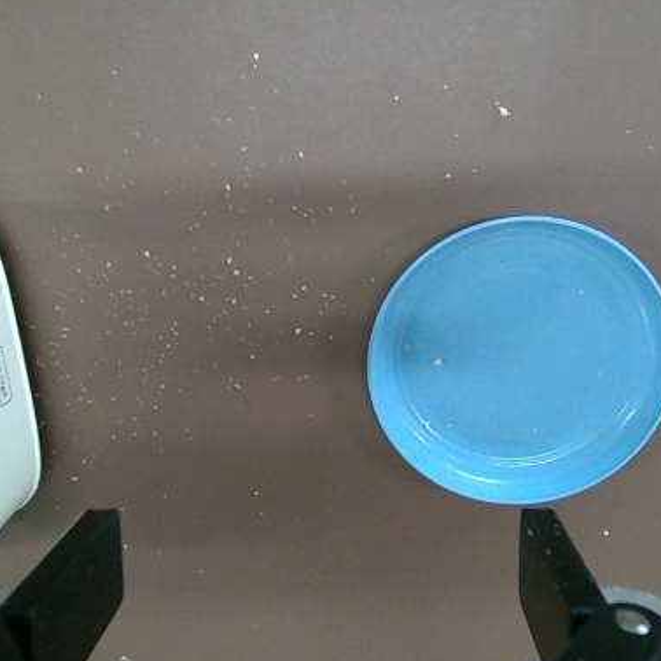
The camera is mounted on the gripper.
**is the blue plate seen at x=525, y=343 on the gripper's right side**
yes

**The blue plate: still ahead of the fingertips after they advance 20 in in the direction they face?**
no

